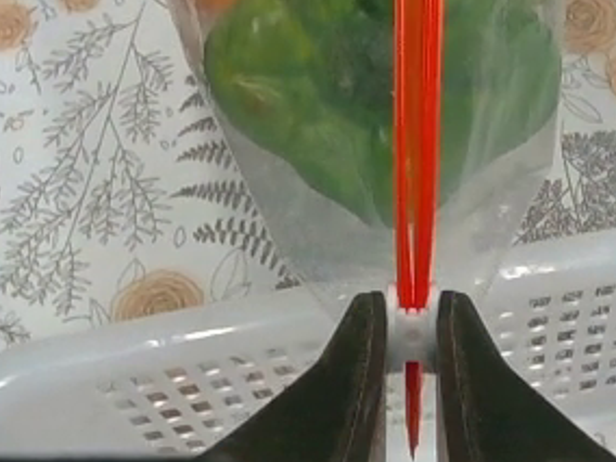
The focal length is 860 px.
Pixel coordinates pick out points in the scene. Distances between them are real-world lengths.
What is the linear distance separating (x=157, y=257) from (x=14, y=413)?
0.13 meters

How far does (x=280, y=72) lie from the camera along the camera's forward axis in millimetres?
185

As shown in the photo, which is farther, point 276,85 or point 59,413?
point 59,413

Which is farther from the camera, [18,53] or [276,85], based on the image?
[18,53]

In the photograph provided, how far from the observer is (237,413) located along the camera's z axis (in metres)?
0.31

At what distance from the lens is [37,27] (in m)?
0.44

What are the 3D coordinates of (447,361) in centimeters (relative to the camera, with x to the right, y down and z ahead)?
(1.9, 1.7, 11.2)

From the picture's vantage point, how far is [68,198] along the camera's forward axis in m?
0.40

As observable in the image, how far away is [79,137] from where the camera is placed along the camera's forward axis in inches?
16.19

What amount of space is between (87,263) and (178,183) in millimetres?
52

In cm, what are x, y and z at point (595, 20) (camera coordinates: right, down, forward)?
(13.7, -10.1, 39.0)

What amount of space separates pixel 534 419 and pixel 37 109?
373 mm

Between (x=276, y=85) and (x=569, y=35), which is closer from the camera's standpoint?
(x=276, y=85)

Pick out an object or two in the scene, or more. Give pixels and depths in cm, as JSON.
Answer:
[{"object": "food", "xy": [358, 44], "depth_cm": 17.3}]

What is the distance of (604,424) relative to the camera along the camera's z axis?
1.082 ft

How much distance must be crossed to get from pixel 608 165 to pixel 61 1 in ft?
0.92

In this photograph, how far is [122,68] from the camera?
421 mm

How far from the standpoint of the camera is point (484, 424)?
0.09m
